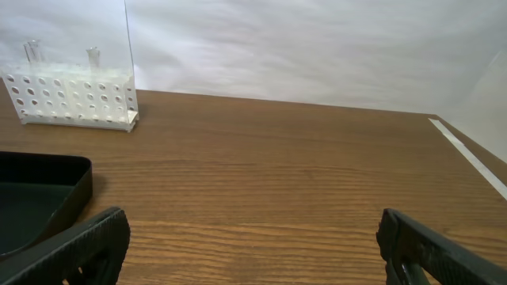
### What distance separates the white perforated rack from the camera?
16.1 in

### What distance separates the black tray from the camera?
12.6 in

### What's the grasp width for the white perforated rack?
3.8 in

